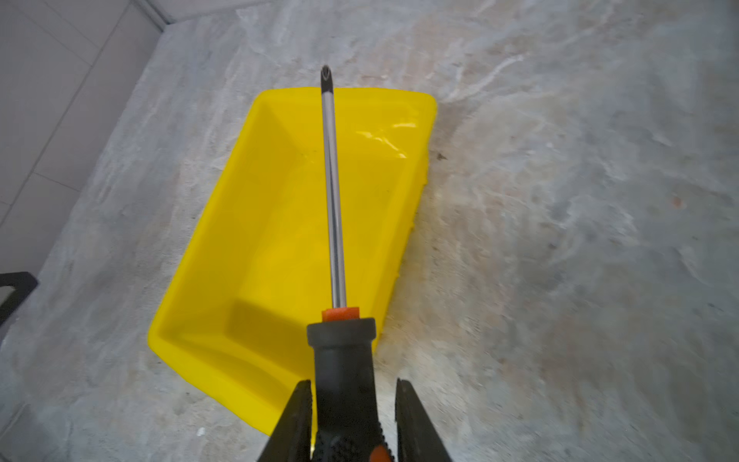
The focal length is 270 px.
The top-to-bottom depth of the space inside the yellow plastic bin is 7 cm.
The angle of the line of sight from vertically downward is 25 deg.
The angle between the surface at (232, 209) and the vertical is 8 deg.
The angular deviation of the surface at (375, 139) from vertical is 8 deg.
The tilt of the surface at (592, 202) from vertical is 90 deg.
